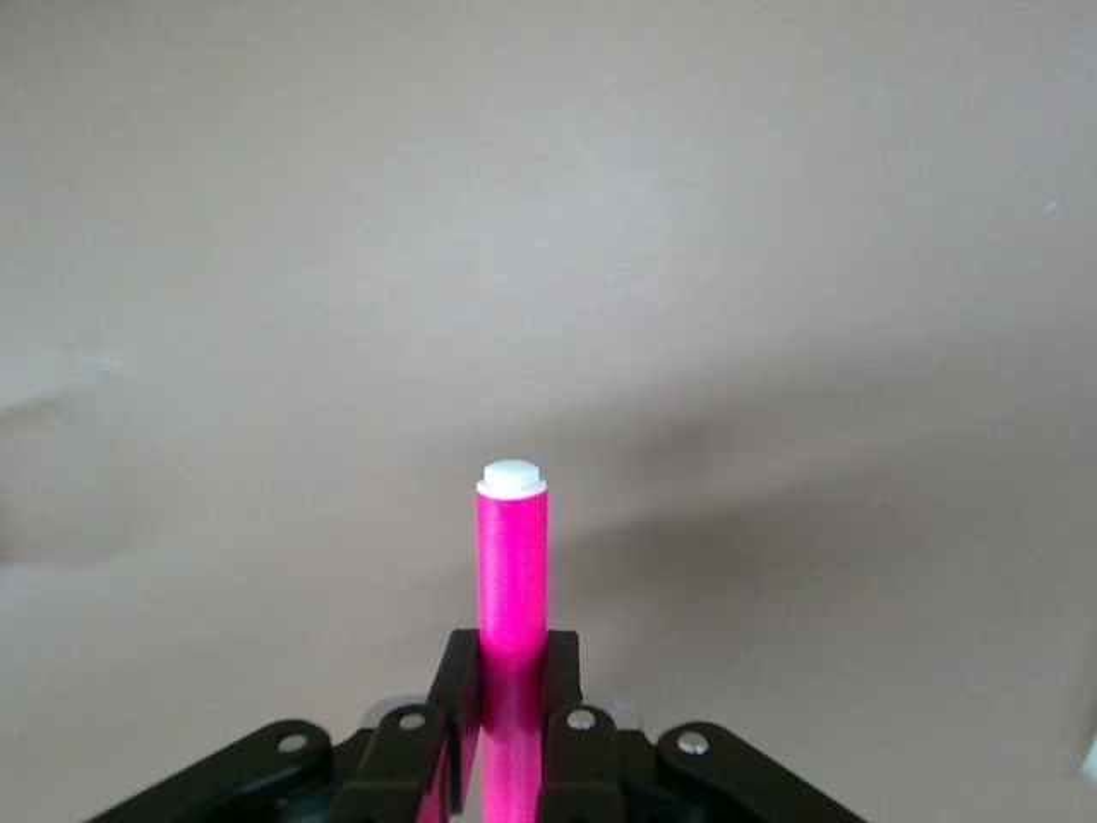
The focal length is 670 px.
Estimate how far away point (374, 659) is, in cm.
34.6
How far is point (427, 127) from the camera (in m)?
0.30
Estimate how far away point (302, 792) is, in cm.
10.5
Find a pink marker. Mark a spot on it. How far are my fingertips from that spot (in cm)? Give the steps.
Where the fingertips would meet: pixel (512, 670), depth ≈ 16.4 cm
Pink marker: pixel (511, 492), depth ≈ 13.5 cm
Ahead = object depth - fingertip depth = 13.5 - 16.4 = -2.9 cm
Right of the fingertips ≈ 0.2 cm
Down from the fingertips ≈ -4.7 cm
Distance = √(ahead² + right² + down²) = √((-2.9)² + 0.2² + (-4.7)²) = 5.5 cm
